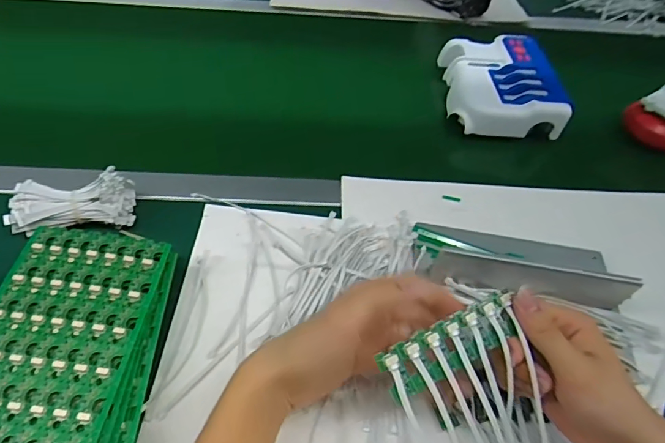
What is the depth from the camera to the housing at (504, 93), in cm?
63.0
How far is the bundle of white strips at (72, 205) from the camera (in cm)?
45.0
